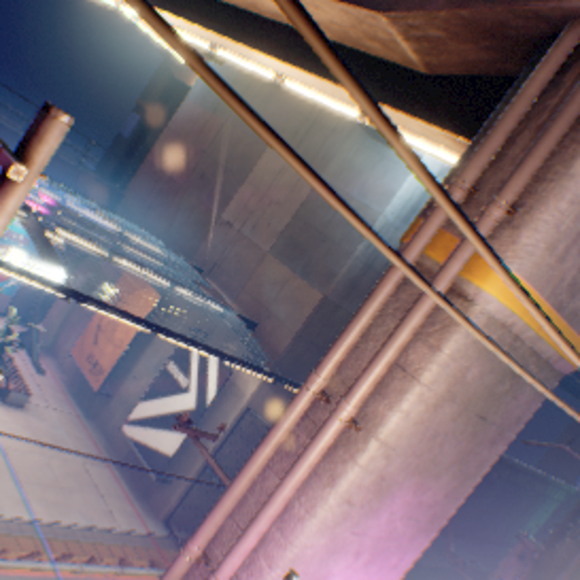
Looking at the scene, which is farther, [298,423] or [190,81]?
[190,81]

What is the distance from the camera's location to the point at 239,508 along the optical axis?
8310 millimetres

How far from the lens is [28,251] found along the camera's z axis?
27186 mm

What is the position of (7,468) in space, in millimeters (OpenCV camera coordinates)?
(-8088, 5088, 18622)

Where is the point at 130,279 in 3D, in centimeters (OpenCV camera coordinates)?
(-612, -39, 2531)

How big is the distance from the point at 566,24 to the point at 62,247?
2418 centimetres

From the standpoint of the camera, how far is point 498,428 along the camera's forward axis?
29.9 feet

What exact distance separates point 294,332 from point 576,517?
9466 mm

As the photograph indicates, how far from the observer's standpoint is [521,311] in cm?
773

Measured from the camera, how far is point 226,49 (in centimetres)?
1418

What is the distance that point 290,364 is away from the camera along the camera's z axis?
2165 centimetres

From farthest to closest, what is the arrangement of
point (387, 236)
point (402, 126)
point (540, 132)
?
point (387, 236) → point (402, 126) → point (540, 132)

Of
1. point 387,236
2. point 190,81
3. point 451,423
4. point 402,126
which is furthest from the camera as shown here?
point 190,81

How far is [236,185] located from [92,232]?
7.69 meters

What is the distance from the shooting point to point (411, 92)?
1003cm

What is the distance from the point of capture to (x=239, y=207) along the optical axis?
24.5m

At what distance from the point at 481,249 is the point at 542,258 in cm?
559

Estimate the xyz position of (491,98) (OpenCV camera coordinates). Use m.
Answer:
(2.59, -2.49, 9.21)

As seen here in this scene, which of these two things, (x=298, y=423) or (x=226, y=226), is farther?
(x=226, y=226)

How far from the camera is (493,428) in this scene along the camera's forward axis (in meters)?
9.04

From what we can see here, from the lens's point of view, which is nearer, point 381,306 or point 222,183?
point 381,306

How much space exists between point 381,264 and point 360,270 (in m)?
0.88

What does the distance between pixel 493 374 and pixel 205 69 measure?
23.7 ft
